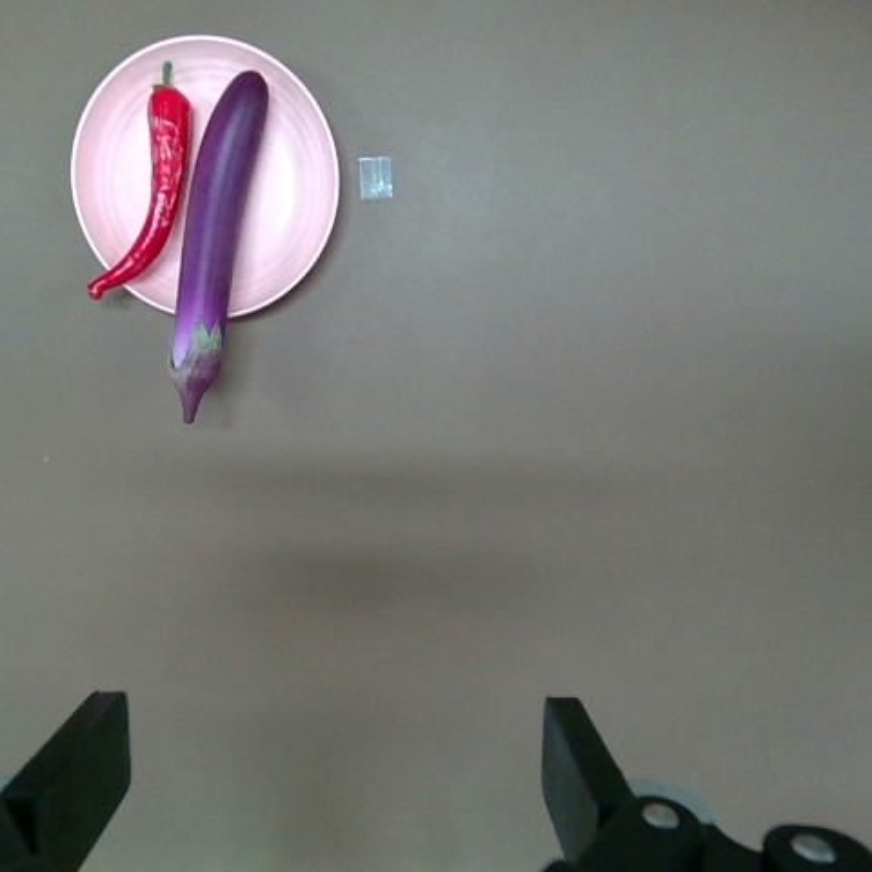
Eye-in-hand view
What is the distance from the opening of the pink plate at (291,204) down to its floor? roughly 0.017 m
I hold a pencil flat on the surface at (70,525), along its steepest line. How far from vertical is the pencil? roughly 90°
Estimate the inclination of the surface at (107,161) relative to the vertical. roughly 68°
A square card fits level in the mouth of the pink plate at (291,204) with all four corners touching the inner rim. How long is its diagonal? roughly 0.185 m
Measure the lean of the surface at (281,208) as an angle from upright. roughly 86°
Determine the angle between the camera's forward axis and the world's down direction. roughly 10°
